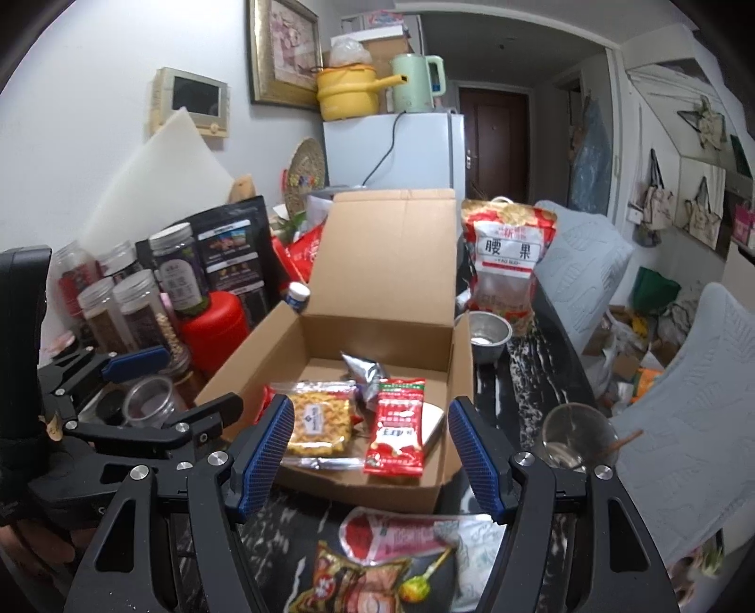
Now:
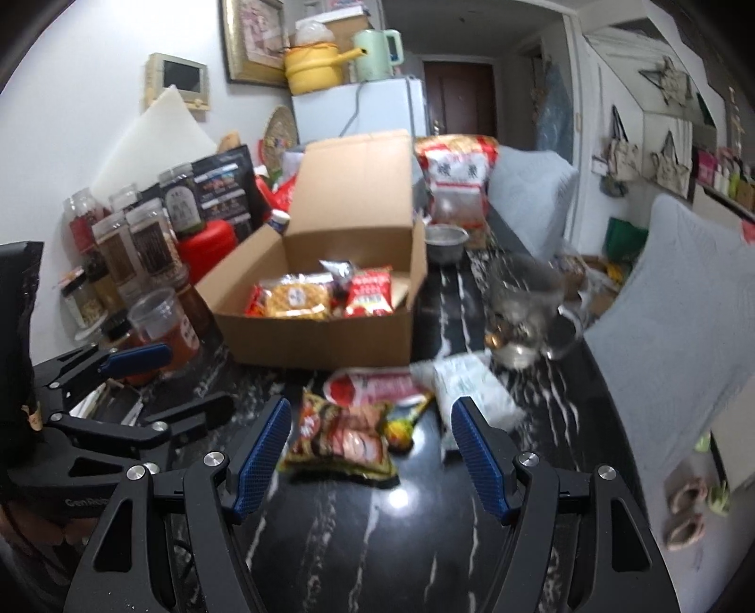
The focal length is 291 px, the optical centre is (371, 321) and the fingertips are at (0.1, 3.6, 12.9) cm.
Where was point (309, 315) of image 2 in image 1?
[326, 450]
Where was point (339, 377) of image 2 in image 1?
[356, 517]
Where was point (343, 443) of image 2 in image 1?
[357, 603]
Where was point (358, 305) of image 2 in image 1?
[384, 441]
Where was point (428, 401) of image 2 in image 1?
[447, 554]
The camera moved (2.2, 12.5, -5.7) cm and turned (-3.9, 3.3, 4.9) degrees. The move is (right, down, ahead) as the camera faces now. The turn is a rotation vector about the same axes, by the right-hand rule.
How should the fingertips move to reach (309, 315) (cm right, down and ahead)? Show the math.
In image 1: (326, 450)
Lens distortion: too large to triangulate
Depth by eye ≈ 34.7 cm
Right of the camera = (x - centre x) * depth / focal length = (309 - 371) * 34.7 / 291 = -7.4 cm
Down from the camera = (y - centre y) * depth / focal length = (315 - 321) * 34.7 / 291 = -0.7 cm
From the fingertips = (right, down, depth) - fingertips = (-7.4, -0.7, 34.7) - (0.1, 3.6, 12.9) = (-7.5, -4.3, 21.8) cm
Would the fingertips close on that exact spot? no
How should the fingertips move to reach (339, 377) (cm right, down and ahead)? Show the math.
In image 1: (356, 517)
Lens distortion: too large to triangulate
Depth by eye ≈ 32.4 cm
Right of the camera ≈ -3.7 cm
Down from the camera ≈ 6.3 cm
From the fingertips = (right, down, depth) - fingertips = (-3.7, 6.3, 32.4) - (0.1, 3.6, 12.9) = (-3.8, 2.7, 19.5) cm
Would the fingertips close on that exact spot? no
